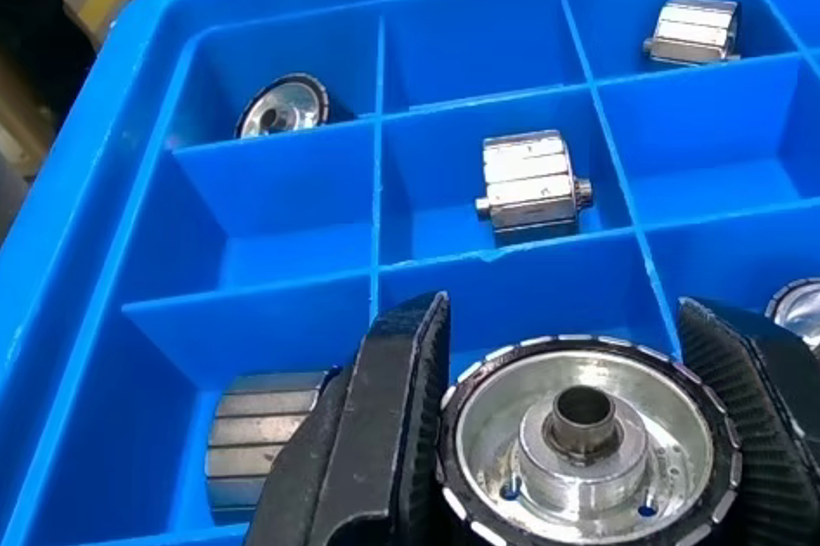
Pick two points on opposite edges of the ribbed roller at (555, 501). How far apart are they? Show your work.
Real span ~ 3.0 cm
Opposite edges: (446, 501), (732, 501)
Apparent span = 732 - 446 = 286 px
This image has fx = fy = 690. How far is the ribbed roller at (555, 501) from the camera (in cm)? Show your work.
Depth = focal length * real span / apparent span = 690 * 3.0 / 286 = 7.2 cm
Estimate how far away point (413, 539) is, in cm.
6.3
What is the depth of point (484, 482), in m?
0.077
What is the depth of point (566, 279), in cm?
14.4
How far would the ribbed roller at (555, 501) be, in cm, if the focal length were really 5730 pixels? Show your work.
Depth = focal length * real span / apparent span = 5730 * 3.0 / 286 = 60.1 cm
